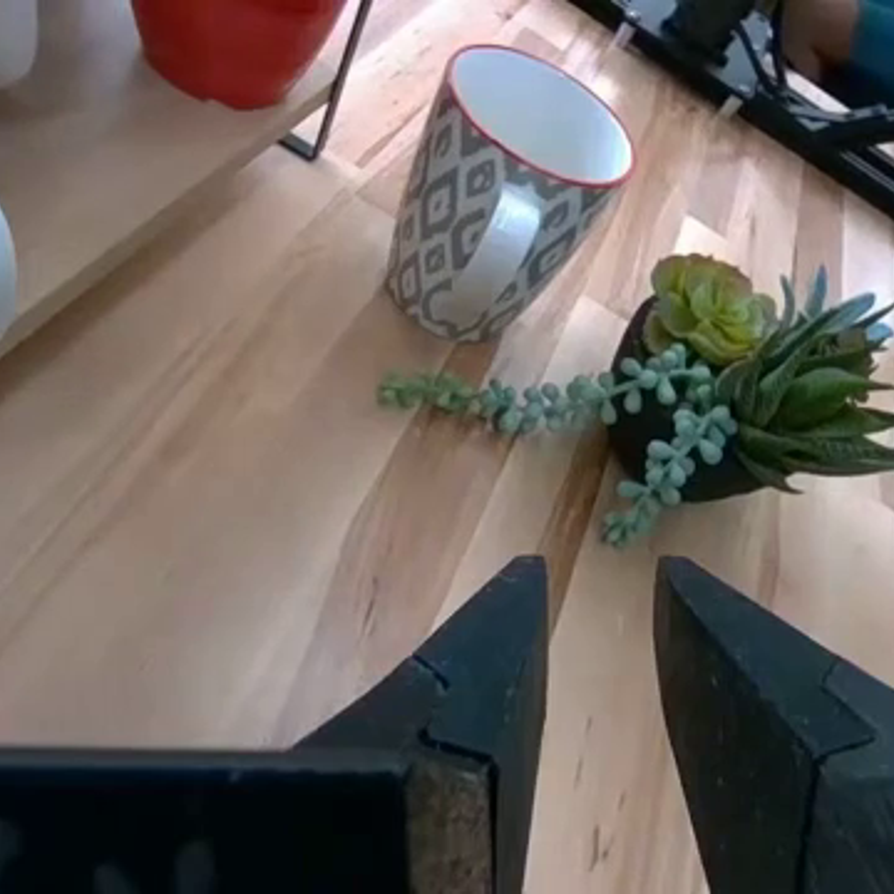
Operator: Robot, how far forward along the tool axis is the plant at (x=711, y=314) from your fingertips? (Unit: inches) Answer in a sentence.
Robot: The gripper's remaining advance to be level with the plant at (x=711, y=314) is 9.7 in.
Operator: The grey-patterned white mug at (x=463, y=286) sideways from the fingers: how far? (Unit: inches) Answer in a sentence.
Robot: I need to move sideways to line up with the grey-patterned white mug at (x=463, y=286), and the move is 1.6 in to the left.
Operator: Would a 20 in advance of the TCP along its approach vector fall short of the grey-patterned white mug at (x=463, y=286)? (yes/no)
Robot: no
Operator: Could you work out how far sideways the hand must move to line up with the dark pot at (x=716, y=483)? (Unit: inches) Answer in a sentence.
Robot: The left/right gap between the gripper fingers and the dark pot at (x=716, y=483) measures 2.5 in to the right.
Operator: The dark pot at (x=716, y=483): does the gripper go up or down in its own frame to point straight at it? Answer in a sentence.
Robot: To aim directly at the dark pot at (x=716, y=483), the end effector must shift, in its own frame, down.
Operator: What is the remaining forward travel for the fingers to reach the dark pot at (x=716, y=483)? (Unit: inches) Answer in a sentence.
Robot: The approach depth from the fingertips to the dark pot at (x=716, y=483) is about 8.5 in.
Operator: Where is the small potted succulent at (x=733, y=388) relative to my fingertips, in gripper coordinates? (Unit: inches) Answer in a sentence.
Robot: The hand-frame displacement from the fingertips to the small potted succulent at (x=733, y=388) is 2.7 in to the right, 1.1 in down and 8.4 in forward.
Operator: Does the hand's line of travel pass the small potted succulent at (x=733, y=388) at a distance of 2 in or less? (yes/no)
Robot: no
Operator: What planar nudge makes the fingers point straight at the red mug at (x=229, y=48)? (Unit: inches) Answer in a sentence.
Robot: You point straight at the red mug at (x=229, y=48) after moving 5.1 in to the left and 3.8 in up.
